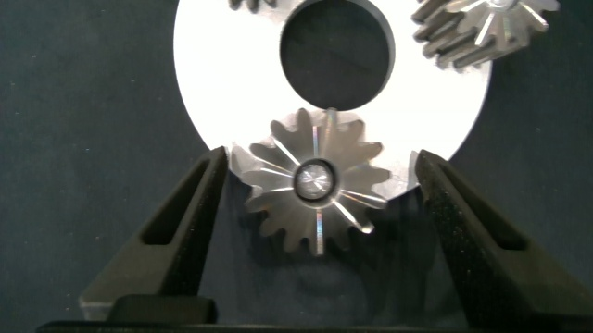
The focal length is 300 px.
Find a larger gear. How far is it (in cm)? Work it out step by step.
Pixel: (316, 177)
Edge pixels: (247, 201), (369, 165)
Size in pixels = √((369 − 247)² + (201 − 165)²) = 127 px
Actual size ≈ 4.6 cm
Distance from the camera = focal length × actual size / size in pixels = 300 × 4.6 / 127 = 10.9 cm
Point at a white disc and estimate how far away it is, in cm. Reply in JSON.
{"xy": [239, 95], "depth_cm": 12.6}
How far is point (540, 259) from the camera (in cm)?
7.5
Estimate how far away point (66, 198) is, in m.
0.137
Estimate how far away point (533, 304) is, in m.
0.064
